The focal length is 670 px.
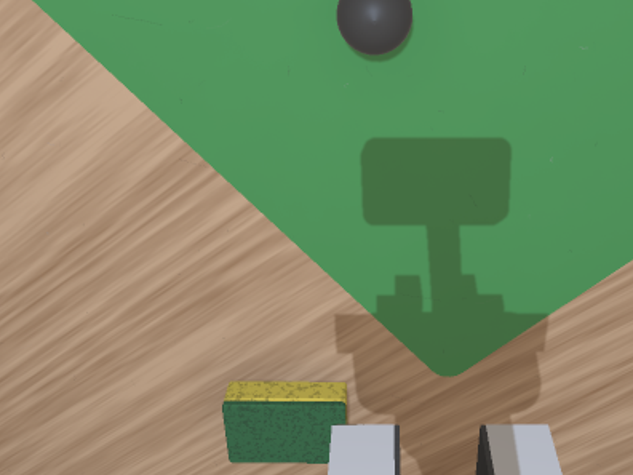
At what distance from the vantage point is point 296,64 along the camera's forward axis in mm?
389

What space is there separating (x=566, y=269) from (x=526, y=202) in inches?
2.31

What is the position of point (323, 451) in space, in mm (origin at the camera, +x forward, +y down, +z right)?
(491, 157, 6)

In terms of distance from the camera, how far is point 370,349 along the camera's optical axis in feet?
1.573

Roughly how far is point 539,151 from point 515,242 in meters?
0.063

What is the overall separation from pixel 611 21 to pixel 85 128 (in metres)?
0.310

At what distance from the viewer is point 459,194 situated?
0.418 metres

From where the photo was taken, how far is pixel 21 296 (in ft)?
1.574

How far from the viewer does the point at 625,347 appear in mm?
463

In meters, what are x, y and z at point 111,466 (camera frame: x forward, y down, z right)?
(0.552, 0.184, -0.164)

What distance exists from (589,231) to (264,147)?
213 mm

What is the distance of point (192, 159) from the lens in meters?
0.422

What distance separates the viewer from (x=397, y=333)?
0.471 m

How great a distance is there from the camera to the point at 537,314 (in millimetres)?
455
